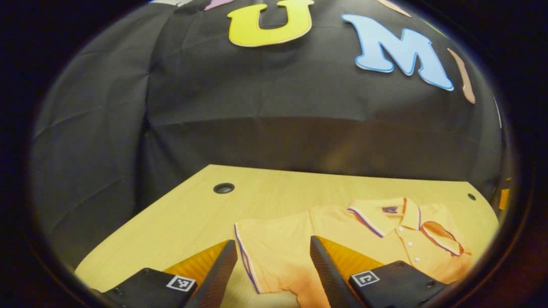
Comparing how far pixel (228, 144) and pixel (377, 150) are from the camera, the farther is pixel (228, 144).
Along the camera's viewing axis, pixel (321, 168) is 482 millimeters out.
Taking depth into account, pixel (314, 200) and pixel (377, 150) are 273 millimeters apart.
The Euclidean distance from pixel (382, 200) to pixel (321, 168) measures 223 millimeters.
Checking pixel (314, 200) against pixel (261, 72), the farther from the camera turns out to be pixel (261, 72).
